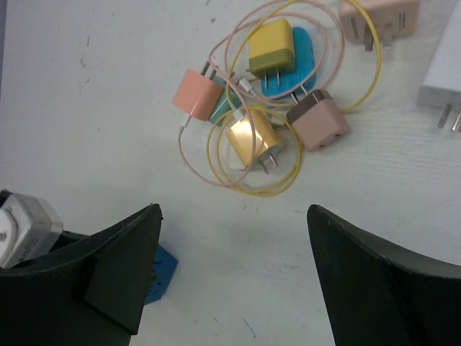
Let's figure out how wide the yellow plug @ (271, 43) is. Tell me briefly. Roughly 43 mm.
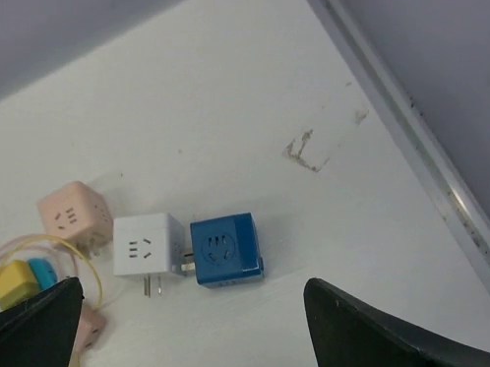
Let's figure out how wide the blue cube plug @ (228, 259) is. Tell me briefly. Roughly 59 mm.
